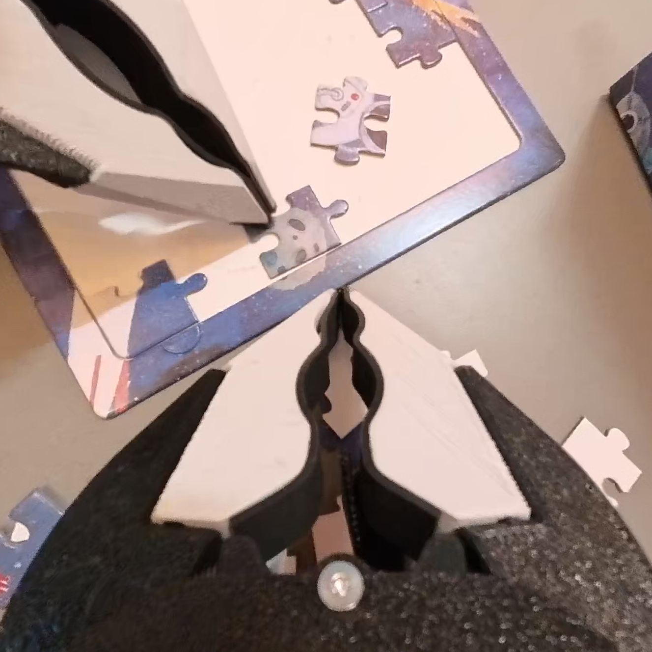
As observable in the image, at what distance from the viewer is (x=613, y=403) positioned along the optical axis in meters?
0.156

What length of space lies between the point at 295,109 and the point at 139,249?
8.4cm

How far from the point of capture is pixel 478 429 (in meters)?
0.077

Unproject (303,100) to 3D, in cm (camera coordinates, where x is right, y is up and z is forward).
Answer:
(-0.8, 9.3, 16.7)

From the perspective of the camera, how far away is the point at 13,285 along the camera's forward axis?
149 millimetres

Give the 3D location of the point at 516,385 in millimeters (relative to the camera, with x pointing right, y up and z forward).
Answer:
(78, -25, 155)

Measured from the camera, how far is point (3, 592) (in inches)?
5.25

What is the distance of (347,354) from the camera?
15.1 cm

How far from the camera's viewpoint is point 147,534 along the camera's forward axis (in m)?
0.062

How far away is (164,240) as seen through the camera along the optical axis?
0.508 feet

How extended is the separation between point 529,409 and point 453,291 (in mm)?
56

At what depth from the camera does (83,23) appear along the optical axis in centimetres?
10.3

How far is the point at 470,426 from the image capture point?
78mm

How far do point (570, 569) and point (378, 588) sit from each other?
29 mm

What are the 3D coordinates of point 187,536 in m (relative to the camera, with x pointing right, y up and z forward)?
(-0.021, -0.033, 0.062)
